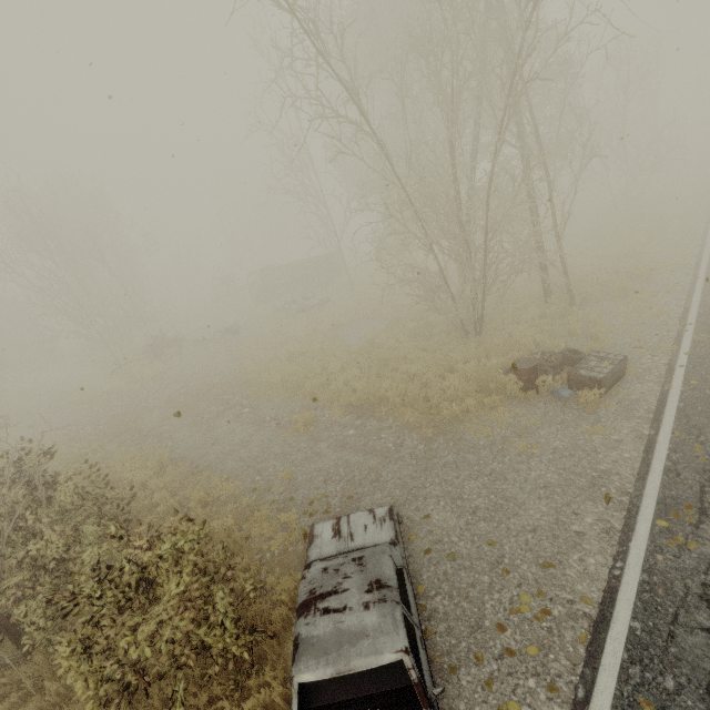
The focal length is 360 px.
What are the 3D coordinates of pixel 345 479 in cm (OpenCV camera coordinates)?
(-23, 299, 850)

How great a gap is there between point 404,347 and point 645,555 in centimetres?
892

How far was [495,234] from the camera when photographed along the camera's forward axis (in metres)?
11.2

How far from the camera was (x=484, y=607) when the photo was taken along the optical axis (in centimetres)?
509

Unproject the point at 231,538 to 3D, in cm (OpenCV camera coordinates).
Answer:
(-254, 377, 729)

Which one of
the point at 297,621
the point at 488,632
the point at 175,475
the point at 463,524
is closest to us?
the point at 297,621

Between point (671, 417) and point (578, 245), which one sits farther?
point (578, 245)

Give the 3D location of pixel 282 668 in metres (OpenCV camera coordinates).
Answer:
(-1.05, 4.53, 5.13)

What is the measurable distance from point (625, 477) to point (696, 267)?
38.6 ft

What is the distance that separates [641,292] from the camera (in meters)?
12.6

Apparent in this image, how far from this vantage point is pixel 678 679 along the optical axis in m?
3.80

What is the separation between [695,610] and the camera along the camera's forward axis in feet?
14.0

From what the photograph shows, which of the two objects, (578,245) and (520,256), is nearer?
(520,256)

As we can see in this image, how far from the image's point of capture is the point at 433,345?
12.9 meters

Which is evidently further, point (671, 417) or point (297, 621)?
point (671, 417)

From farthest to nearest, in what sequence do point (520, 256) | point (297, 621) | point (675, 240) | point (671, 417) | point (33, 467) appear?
point (675, 240), point (520, 256), point (33, 467), point (671, 417), point (297, 621)

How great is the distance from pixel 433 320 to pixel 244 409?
8.35 metres

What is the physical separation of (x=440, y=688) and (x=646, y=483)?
4.76m

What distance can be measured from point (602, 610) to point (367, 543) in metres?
3.23

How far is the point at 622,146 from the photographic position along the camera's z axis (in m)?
22.6

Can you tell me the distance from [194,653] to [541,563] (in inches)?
198
